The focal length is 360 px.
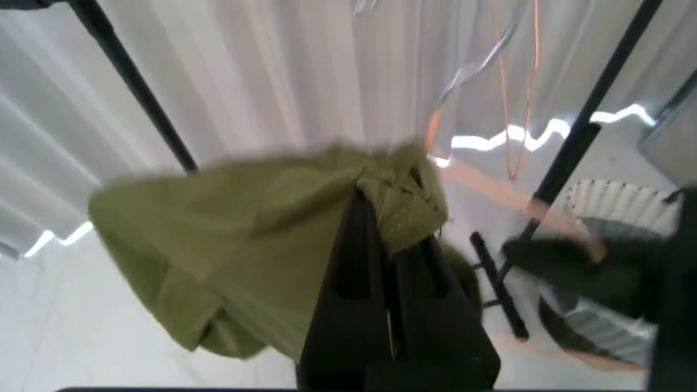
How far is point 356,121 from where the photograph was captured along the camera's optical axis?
53.68 inches

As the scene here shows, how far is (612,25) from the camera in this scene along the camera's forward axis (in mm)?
1240

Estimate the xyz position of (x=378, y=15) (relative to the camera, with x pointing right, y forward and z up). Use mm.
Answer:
(94, 1061, 544)

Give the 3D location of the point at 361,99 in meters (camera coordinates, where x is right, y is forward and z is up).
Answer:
(0.051, 1.294, 0.353)

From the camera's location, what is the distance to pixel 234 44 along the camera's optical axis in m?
1.052

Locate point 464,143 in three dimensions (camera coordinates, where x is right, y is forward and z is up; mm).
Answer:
(534, 1601, 239)

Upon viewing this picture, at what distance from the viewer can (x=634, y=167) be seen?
1.490 metres

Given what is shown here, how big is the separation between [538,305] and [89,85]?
5.268 feet

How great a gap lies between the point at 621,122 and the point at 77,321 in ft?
8.052

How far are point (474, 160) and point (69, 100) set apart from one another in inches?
60.25

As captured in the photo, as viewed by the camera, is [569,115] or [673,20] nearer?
[673,20]

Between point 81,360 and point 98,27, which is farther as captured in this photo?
point 81,360

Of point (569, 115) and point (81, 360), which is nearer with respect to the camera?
point (81, 360)

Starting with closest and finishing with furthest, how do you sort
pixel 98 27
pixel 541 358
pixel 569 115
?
1. pixel 98 27
2. pixel 541 358
3. pixel 569 115

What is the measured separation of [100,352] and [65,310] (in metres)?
0.254

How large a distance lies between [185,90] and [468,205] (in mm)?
1141

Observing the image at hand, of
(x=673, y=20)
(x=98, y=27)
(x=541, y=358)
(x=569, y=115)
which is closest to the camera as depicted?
(x=98, y=27)

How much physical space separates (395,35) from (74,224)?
4.994ft

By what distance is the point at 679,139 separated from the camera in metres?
1.398

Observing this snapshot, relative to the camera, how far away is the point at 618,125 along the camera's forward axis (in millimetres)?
1624

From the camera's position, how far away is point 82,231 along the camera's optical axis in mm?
1521

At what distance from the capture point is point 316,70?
3.854 feet

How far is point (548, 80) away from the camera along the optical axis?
138.4 cm
